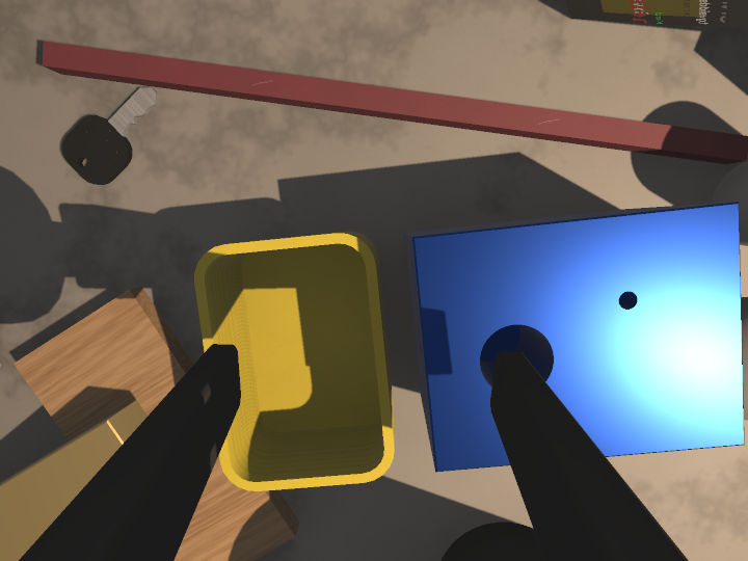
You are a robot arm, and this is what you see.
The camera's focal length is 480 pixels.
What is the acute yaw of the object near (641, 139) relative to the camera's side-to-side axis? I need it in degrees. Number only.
8
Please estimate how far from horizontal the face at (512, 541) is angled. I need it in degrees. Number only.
83
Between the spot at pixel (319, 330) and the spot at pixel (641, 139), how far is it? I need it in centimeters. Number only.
12.9
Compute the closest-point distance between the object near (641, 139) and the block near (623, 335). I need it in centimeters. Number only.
2.0
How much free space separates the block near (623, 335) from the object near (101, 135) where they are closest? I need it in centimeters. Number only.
10.0
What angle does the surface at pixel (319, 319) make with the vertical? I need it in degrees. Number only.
90
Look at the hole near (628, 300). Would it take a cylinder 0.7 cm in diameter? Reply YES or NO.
NO
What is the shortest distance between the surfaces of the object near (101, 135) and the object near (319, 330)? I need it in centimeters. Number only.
5.1
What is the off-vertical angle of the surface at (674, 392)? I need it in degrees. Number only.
90
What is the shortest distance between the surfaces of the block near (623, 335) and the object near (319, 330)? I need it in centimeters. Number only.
1.0
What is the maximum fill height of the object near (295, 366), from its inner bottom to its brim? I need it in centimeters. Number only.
3.6
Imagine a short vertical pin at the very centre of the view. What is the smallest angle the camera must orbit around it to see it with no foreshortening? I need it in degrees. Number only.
83
